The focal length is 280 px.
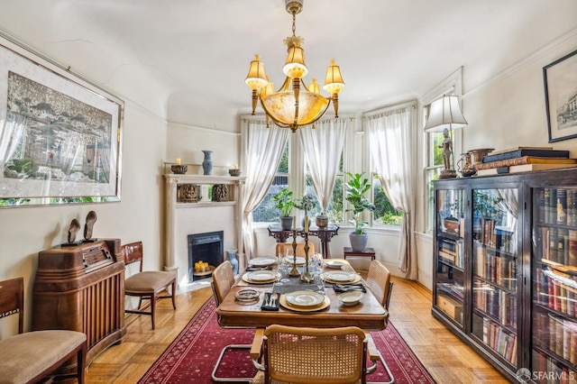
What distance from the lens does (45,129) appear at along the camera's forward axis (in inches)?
81.6

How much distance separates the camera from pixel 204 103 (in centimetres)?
448

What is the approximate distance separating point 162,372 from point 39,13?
2844 millimetres

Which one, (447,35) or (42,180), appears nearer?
(42,180)

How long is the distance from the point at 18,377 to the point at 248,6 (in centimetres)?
279

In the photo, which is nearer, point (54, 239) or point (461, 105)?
point (54, 239)

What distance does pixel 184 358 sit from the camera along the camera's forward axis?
2340 mm

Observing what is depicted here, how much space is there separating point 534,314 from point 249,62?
3431 millimetres

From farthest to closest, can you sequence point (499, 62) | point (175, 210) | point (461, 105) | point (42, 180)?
point (175, 210) → point (461, 105) → point (499, 62) → point (42, 180)

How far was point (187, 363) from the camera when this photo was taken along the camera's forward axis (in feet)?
7.45

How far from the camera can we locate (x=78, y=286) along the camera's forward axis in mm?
2037

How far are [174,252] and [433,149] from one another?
12.9ft

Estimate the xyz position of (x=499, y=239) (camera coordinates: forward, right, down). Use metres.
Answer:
(2.26, 1.71, 0.38)

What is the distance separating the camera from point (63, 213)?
2281 millimetres

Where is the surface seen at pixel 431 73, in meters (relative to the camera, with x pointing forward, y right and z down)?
(3.48, 1.78, -1.48)

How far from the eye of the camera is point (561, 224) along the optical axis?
5.69 feet

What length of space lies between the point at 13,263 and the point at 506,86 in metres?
4.15

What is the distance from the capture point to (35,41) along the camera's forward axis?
79.7 inches

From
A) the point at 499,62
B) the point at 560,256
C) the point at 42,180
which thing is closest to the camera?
the point at 560,256

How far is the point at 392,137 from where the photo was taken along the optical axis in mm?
4461

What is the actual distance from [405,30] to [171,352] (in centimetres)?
357

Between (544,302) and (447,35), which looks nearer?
(544,302)

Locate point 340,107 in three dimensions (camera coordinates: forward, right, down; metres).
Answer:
(4.84, 0.90, -1.46)
